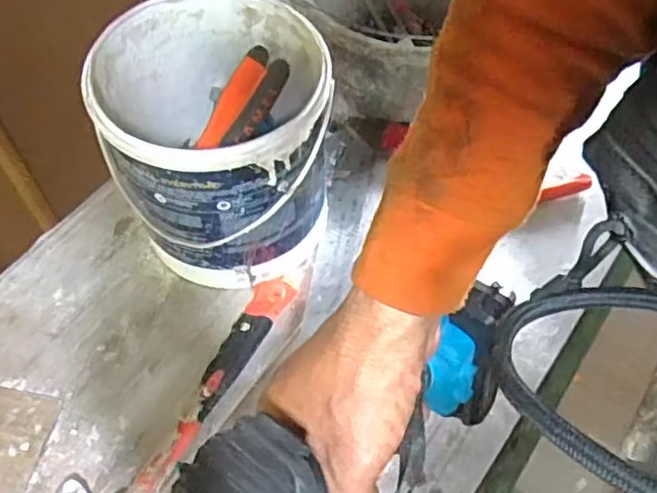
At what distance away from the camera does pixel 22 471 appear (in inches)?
20.39

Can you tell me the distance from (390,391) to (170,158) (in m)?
0.241

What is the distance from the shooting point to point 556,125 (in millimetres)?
282

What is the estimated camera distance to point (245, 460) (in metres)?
0.280

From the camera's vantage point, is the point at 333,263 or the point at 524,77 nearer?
the point at 524,77

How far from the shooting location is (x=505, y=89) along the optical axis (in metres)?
0.272

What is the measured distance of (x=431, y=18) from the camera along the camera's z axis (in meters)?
0.713

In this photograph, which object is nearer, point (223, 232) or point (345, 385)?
point (345, 385)

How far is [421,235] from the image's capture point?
29.2 centimetres

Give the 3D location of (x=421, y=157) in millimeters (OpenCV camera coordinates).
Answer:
(42, -40, 298)

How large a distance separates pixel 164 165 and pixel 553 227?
15.31 inches

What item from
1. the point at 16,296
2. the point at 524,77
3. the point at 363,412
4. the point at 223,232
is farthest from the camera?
the point at 16,296

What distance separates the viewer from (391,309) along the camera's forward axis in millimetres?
299

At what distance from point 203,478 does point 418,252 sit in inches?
5.22

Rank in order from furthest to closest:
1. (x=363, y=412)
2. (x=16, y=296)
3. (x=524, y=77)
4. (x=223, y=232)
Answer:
(x=16, y=296) > (x=223, y=232) > (x=363, y=412) > (x=524, y=77)

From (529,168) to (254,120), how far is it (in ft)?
0.943

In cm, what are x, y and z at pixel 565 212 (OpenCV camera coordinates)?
(23.7, -3.4, 66.1)

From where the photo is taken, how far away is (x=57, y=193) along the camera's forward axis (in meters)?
2.000

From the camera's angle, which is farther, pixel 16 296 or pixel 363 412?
pixel 16 296

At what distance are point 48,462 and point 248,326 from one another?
7.41 inches

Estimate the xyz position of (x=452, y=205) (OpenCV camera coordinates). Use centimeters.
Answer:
(5.4, -1.8, 28.7)

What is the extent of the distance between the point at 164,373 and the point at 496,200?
0.358 meters

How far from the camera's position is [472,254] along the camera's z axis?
0.300 metres
